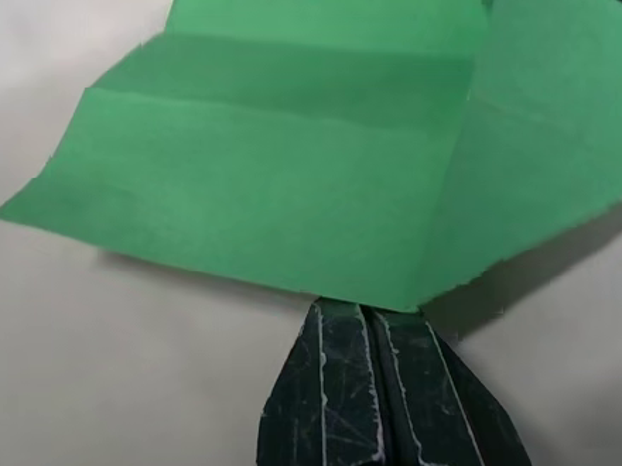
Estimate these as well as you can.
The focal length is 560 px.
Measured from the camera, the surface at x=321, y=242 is 10.1 centimetres away.
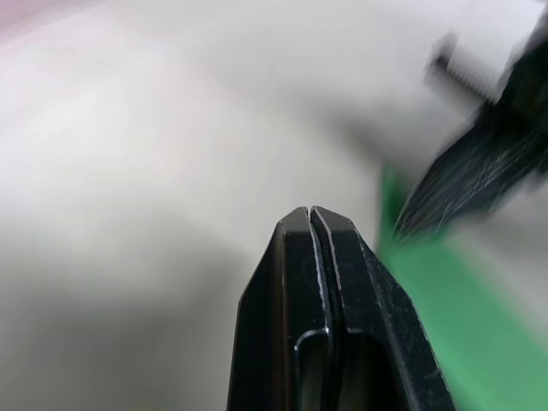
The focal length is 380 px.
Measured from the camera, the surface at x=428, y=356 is 5.9 centimetres away.
